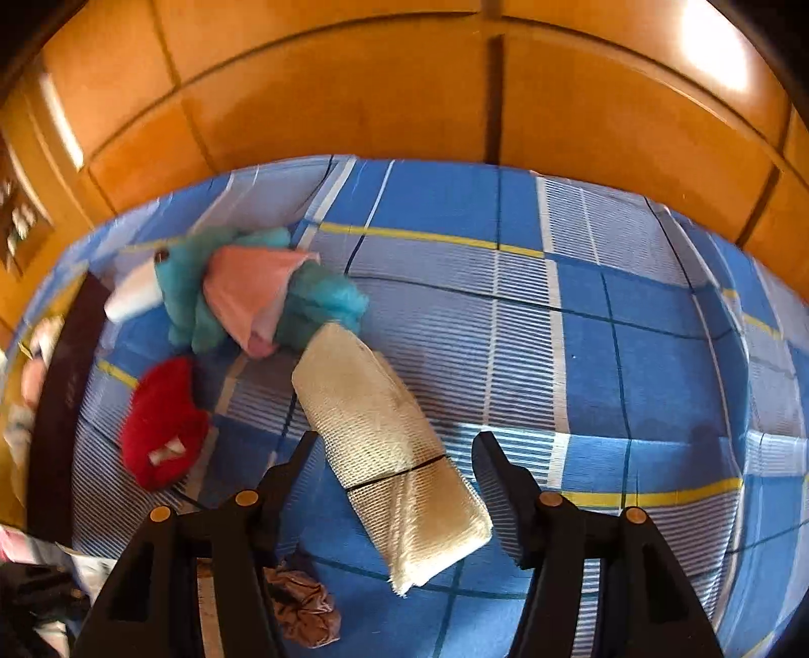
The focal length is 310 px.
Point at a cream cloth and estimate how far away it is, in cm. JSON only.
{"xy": [425, 519], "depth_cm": 9.7}
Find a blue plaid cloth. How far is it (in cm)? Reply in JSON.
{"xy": [633, 359], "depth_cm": 14.6}
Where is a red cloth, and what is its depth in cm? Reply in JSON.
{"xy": [164, 412], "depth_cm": 12.1}
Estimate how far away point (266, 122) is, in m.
0.274
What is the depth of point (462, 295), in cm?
17.7
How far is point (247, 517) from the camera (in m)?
0.067
